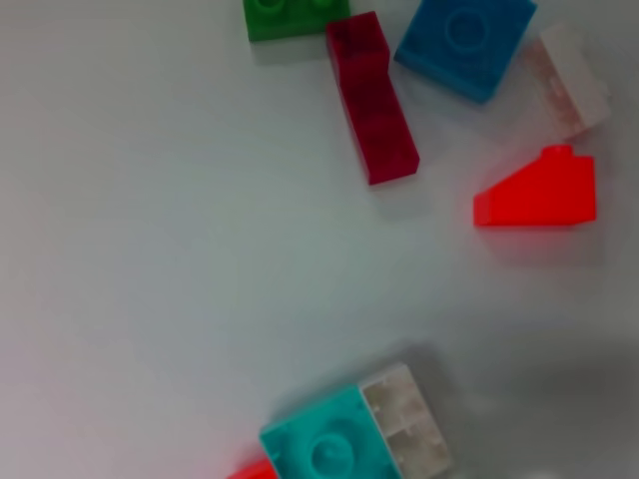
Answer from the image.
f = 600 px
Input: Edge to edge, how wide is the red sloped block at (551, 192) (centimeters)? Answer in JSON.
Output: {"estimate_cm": 1.9}
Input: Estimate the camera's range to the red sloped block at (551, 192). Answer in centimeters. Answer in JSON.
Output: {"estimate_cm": 17.9}
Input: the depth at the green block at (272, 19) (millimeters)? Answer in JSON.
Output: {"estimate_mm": 182}
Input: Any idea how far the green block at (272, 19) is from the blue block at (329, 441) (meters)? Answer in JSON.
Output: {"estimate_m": 0.125}
